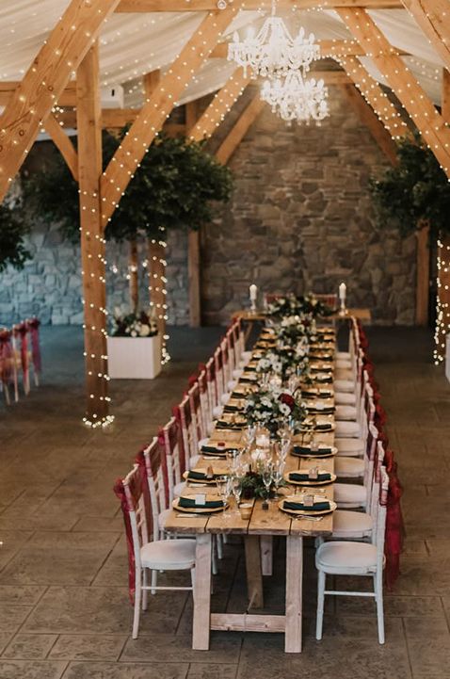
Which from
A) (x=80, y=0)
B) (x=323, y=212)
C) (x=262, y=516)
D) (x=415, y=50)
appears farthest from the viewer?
(x=323, y=212)

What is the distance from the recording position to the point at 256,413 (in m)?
7.44

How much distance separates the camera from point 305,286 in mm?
18656

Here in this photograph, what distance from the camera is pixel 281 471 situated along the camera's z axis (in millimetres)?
6570

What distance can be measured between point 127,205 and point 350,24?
3.42 metres

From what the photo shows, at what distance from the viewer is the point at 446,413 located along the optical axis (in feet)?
37.8

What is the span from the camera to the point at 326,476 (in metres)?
6.55

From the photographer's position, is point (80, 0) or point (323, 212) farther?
point (323, 212)

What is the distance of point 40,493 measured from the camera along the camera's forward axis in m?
8.74

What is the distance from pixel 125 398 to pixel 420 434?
370cm

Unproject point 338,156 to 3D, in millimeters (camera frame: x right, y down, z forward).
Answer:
(1985, -3196, 18297)

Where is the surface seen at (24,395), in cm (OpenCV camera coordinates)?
(-246, 68, 1282)

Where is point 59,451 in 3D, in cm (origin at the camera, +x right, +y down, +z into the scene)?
(-160, 108, 1011)

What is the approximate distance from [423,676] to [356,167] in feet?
45.4

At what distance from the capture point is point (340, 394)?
1059 cm

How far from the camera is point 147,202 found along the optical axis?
12.7 meters

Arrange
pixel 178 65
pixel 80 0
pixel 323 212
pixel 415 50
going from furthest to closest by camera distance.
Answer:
pixel 323 212 → pixel 415 50 → pixel 178 65 → pixel 80 0

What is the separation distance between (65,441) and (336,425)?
2.90 m

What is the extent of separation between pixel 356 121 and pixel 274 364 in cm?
982

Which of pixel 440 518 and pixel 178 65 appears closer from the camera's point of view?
pixel 440 518

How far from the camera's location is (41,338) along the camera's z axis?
57.6 feet

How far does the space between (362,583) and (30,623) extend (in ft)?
6.92
